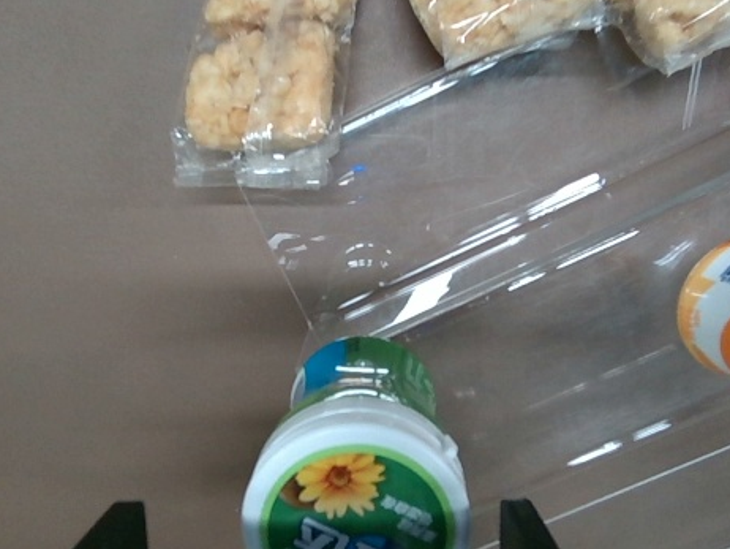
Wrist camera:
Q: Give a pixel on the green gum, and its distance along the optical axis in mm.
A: <356, 511>, 141 mm
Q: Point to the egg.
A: I can't answer that: there isn't an egg in the photo.
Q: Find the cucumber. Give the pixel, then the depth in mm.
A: I'd need a view that shows the cucumber, and this one doesn't.
